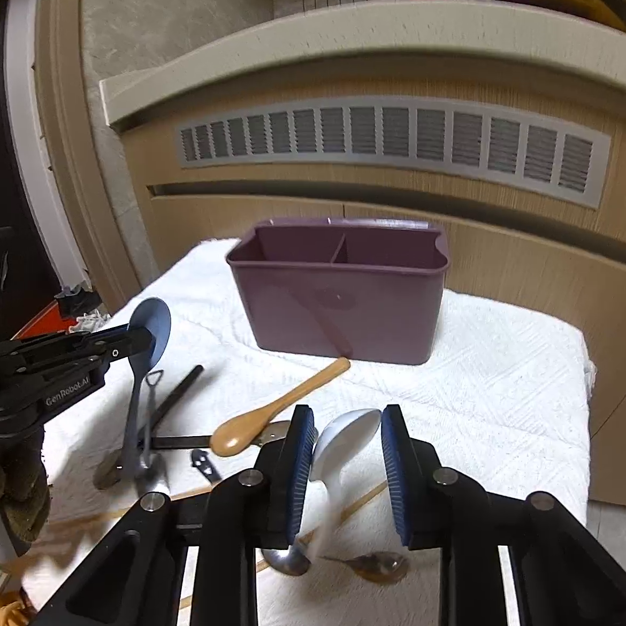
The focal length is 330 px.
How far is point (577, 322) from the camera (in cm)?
32.4
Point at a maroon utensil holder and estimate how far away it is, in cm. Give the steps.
Position in the image: (323, 287)
Endpoints: (233, 275), (441, 295)
Size in the image = sqrt((441 - 233)^2 + (295 - 275)^2) = 209 px
Real size ≈ 17.4 cm
Distance = focal length * real size / size in the image = 330 * 17.4 / 209 = 27.5 cm
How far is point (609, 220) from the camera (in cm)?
24.2
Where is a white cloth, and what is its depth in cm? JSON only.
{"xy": [502, 390], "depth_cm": 27.1}
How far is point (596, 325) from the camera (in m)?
0.31
